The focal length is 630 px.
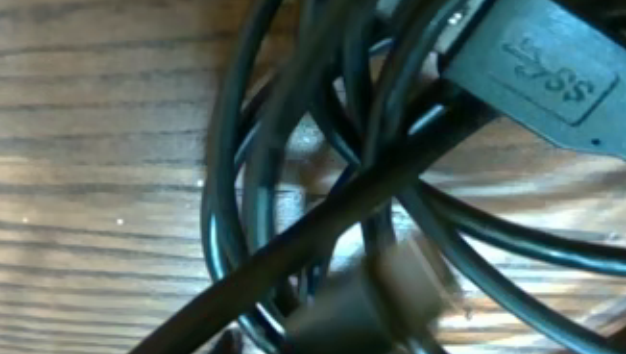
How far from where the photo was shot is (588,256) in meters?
0.098

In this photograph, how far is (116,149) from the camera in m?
0.111

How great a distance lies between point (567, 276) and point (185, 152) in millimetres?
80

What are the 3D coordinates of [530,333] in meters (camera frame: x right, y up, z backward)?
(0.048, -0.034, -0.140)

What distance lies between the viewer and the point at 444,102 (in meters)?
0.089

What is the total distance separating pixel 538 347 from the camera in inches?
5.57

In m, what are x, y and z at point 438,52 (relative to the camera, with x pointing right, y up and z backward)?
(0.016, 0.016, -0.081)

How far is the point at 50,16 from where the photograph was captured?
0.311ft

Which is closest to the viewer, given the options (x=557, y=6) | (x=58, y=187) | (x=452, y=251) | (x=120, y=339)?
(x=557, y=6)

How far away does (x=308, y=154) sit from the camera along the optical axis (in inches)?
4.33

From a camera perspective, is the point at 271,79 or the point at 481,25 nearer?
the point at 481,25

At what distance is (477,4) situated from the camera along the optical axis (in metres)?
0.076

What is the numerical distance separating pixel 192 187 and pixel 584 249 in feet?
0.221

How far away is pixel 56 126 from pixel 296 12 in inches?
1.88

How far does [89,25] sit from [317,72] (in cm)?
3.9

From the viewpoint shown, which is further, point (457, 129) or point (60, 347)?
point (60, 347)

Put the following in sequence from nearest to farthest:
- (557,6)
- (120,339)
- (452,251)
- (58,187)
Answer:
(557,6)
(452,251)
(58,187)
(120,339)

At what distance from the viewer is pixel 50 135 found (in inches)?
4.29

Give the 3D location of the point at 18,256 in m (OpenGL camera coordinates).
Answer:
(-0.061, -0.016, -0.128)

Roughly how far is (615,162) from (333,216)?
0.184ft

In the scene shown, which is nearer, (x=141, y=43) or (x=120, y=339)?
(x=141, y=43)

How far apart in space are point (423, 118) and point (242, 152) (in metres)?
0.030

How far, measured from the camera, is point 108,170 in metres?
0.113
